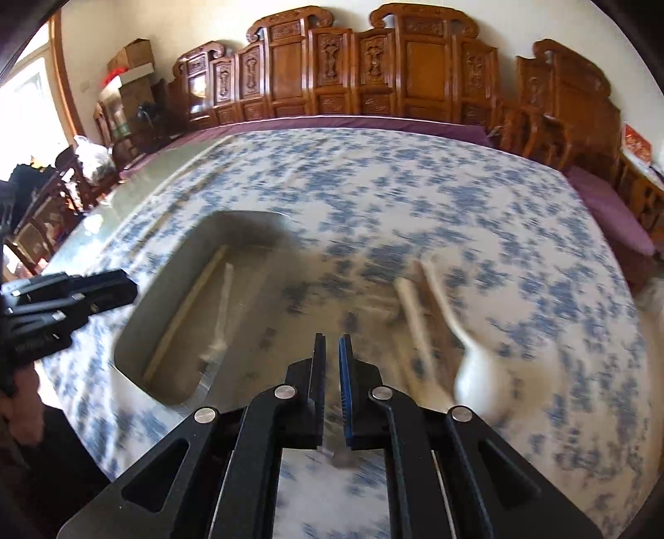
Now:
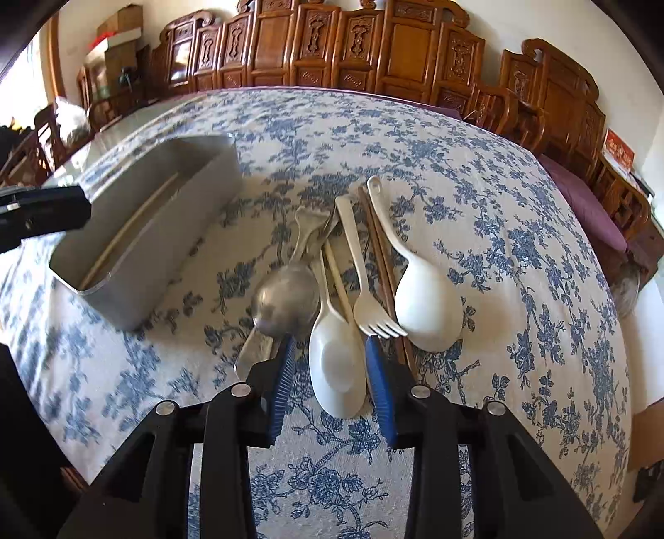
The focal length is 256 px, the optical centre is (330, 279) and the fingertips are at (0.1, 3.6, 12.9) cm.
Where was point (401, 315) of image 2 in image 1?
[460, 398]
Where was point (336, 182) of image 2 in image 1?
[392, 255]
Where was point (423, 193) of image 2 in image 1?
[472, 257]
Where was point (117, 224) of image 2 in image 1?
[173, 306]
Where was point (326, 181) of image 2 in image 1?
[383, 254]
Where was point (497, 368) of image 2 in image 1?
[535, 429]
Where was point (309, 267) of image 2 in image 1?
[380, 360]
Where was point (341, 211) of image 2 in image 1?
[403, 295]
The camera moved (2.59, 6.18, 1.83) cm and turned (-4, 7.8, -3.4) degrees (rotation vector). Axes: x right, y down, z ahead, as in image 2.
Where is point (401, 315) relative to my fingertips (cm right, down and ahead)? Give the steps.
Match in image 1: (460, 398)
Lens distortion: too large to triangulate
Estimated depth: about 15.6 cm
Right of the camera: about 4.5 cm
Down from the camera: about 2.2 cm
Offset = (right, down, depth) - fingertips = (4.5, 2.2, 15.6) - (0.1, 3.6, 12.9) = (4.4, -1.4, 2.7) cm
Would closing now pinch that exact spot? no
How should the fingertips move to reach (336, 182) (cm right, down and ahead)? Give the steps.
Match in image 1: (392, 255)
Lens distortion: too large to triangulate
Estimated depth: about 26.0 cm
Right of the camera: about 0.7 cm
Down from the camera: about -10.4 cm
Offset = (right, down, depth) - fingertips = (0.7, -10.4, 26.0) - (0.1, 3.6, 12.9) = (0.6, -14.0, 13.1) cm
Would closing now pinch that exact spot? no
